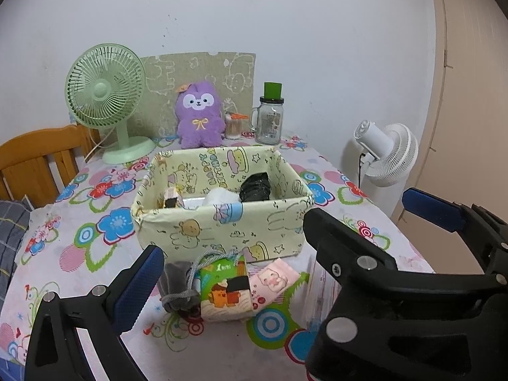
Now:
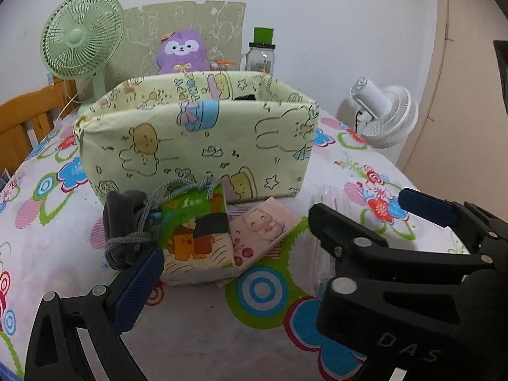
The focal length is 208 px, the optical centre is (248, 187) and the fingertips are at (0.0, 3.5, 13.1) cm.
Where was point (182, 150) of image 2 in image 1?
[216, 234]
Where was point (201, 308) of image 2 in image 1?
[230, 336]
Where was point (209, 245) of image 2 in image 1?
[236, 297]
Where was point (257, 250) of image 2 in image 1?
[268, 298]
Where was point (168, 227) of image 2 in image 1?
[208, 285]
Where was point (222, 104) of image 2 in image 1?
[245, 206]
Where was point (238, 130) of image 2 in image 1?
[255, 221]
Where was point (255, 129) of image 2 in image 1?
[267, 219]
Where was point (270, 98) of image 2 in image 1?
[279, 181]
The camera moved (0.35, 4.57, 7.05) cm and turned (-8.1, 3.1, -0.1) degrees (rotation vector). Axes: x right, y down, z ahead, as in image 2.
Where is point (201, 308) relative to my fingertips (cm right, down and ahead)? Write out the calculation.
In image 1: (230, 336)
Lens distortion: too large to triangulate
Depth by eye ~ 12.2 cm
Right of the camera ~ -3.2 cm
Down from the camera ~ 8.2 cm
From the fingertips = (right, down, depth) - fingertips = (-3.2, 8.2, 12.2) - (0.0, 3.5, 13.1) = (-3.2, 4.7, -0.9) cm
Between the fingers? no
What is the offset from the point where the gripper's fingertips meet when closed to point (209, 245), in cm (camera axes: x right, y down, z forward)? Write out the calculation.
In image 1: (236, 297)
Lens distortion: too large to triangulate
Depth by eye ~ 12.8 cm
Right of the camera ~ -2.5 cm
Down from the camera ~ 3.7 cm
From the fingertips = (right, down, depth) - fingertips = (-2.5, 3.7, 12.8) - (0.0, 3.5, 13.1) = (-2.5, 0.2, -0.3) cm
Between the fingers? maybe
